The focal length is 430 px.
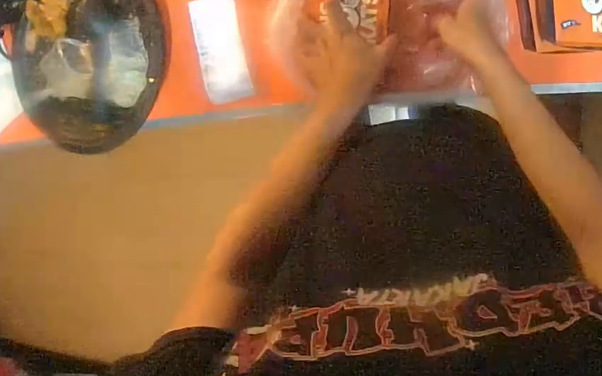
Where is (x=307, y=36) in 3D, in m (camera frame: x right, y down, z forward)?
(0.007, -0.197, 0.542)

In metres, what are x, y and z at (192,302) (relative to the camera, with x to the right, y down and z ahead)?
(-0.098, 0.103, 0.372)

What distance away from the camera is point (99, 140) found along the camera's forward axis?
2.309 ft

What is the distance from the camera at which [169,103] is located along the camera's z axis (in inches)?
36.40

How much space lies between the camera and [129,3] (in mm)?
610

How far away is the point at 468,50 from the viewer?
48.3 centimetres

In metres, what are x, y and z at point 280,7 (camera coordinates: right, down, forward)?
(-0.030, -0.245, 0.557)

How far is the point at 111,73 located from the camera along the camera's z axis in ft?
2.08

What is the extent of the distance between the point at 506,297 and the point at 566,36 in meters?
0.38

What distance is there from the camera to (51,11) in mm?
629

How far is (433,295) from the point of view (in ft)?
0.88

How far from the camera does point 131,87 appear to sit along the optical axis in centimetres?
63.9

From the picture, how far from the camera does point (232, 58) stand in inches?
25.79

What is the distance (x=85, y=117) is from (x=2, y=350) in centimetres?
175.1
